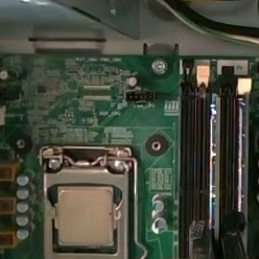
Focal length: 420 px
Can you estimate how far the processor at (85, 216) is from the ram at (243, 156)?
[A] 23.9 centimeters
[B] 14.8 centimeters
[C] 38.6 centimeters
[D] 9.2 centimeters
D
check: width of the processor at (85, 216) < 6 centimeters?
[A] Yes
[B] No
A
